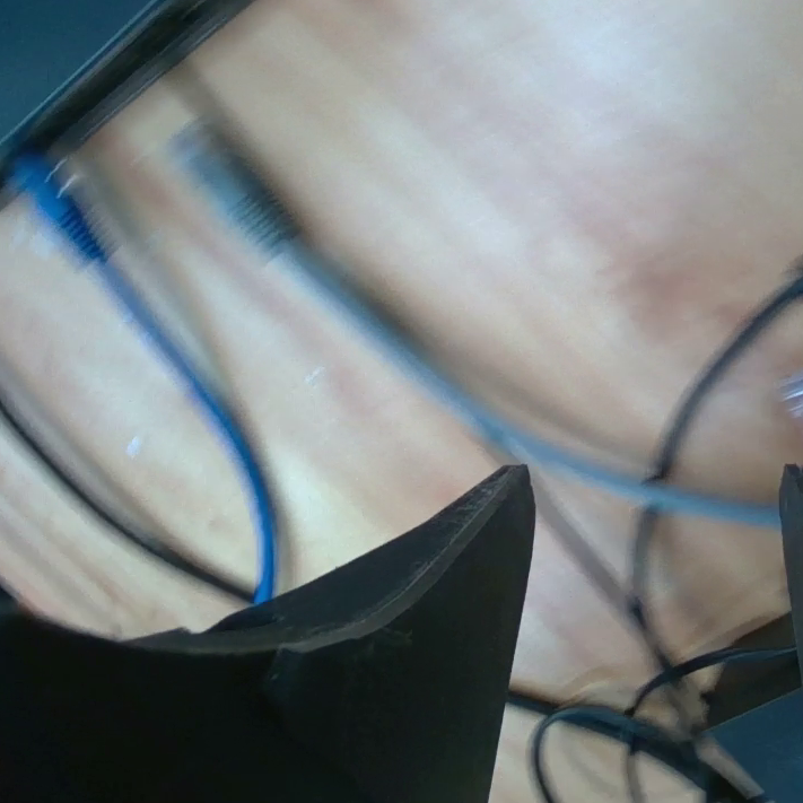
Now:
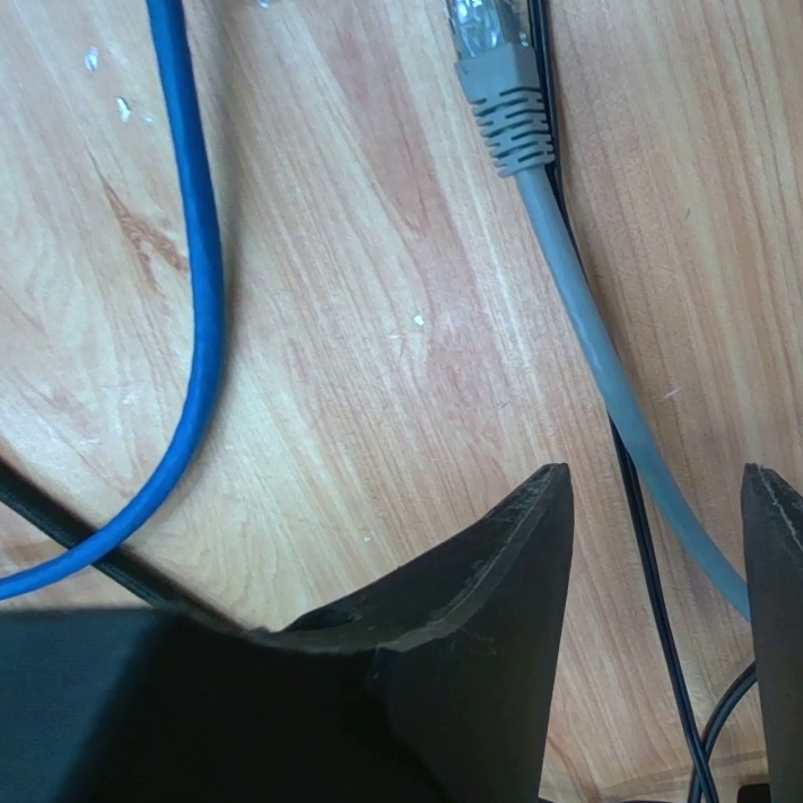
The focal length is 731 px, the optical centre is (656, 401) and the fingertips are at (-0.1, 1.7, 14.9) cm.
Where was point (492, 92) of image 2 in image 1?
[232, 204]
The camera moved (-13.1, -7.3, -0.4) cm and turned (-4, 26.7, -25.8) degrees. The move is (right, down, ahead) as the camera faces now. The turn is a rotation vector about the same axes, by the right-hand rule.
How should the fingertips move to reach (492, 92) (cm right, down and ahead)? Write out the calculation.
Match in image 1: (232, 204)
Lens distortion: small
Without the rotation = (232, 204) rotated by (4, -26.7, 25.8) degrees = (-213, -330)
Shift in x = -213 - 492 = -705 px
Pixels from centre = -213 - 656 = -869 px
Depth = (focal length · move right - pixels from centre · move ahead) / shift = (731 · (-13.1) - (-869) · (-0.4)) / (-705) = (-9576.1 - 347.6) / (-705) = -9923.7 / (-705) = 14.1 cm
Right of the camera = (x - centre x) · depth / focal length = (492 - 656) · 14.1 / 731 = -3.2 cm
Down from the camera = (y - centre y) · depth / focal length = (92 - 401) · 14.1 / 731 = -6.0 cm
Offset = (right, down, depth) - fingertips = (-3.2, -6.0, 14.1) - (-0.1, 1.7, 14.9) = (-3.1, -7.7, -0.8) cm
Would closing now pinch that exact spot? no
